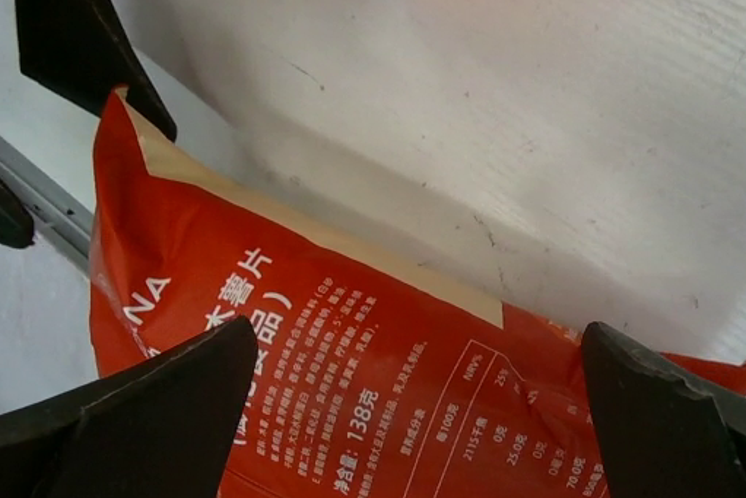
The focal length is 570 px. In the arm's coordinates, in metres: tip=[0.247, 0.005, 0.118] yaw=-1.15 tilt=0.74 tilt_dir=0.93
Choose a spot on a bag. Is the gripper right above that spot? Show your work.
Bag: pixel (416, 456)
Spot straight below the gripper: (529, 254)
Error right in the image: about -0.009 m
Error up in the image: about -0.050 m
Image right, in the arm's axes = (cos(yaw), sin(yaw)) = (cos(-1.15), sin(-1.15)) = (0.408, -0.913)
Image up, in the arm's axes = (-sin(yaw), cos(yaw)) = (0.913, 0.408)
Move = error right * image right + error up * image up = -0.009 * (0.408, -0.913) + (-0.050) * (0.913, 0.408) = (-0.049, -0.012) m
New position = tip + move = (0.247, 0.005) + (-0.049, -0.012) = (0.198, -0.007) m
Length of the move = sqrt((-0.049)^2 + (-0.012)^2) = 0.050 m
Lined up (within 0.02 m)? 0.050 >= 0.02, so no
